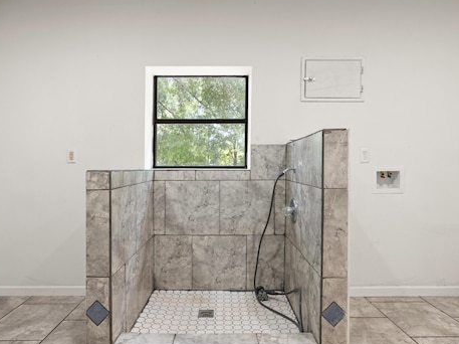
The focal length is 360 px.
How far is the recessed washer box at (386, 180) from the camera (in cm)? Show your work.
Edges: (374, 181), (403, 181)
True size ~ 22.9 cm
Apparent size = 403 - 374 = 29 px
Distance from the camera = focal length * true size / apparent size = 360 * 22.9 / 29 = 284.3 cm
